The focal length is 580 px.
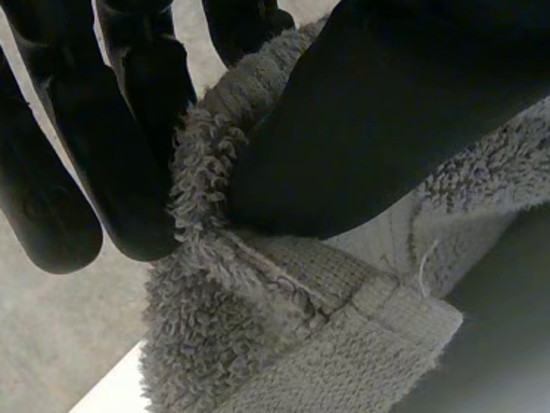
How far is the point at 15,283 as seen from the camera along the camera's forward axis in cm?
58.8

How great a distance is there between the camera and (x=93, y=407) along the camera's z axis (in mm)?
570

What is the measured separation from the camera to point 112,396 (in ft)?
1.825

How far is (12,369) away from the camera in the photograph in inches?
23.31

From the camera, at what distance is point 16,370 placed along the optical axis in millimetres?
594

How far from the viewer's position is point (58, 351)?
1.992ft

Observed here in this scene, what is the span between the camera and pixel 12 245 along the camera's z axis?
585mm
